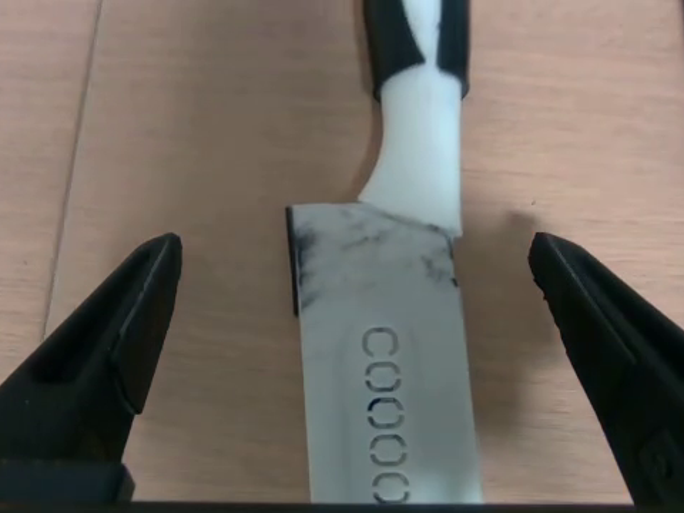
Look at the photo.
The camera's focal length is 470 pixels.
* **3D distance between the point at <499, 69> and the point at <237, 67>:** 93 millimetres
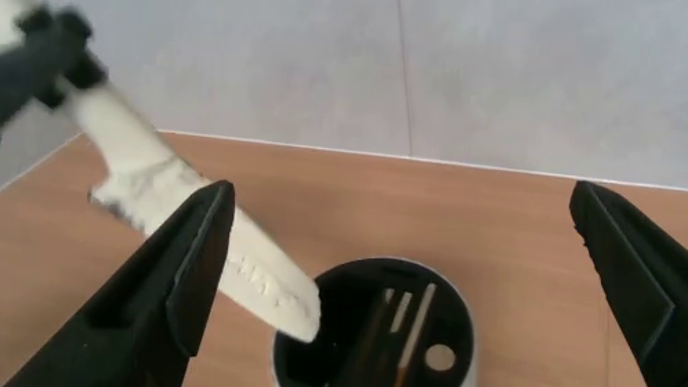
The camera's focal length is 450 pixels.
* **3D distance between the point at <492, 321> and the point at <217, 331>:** 356 millimetres
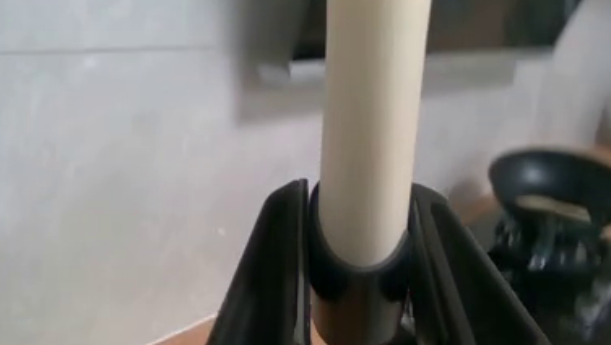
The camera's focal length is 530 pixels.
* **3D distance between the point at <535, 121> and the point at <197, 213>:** 977 millimetres
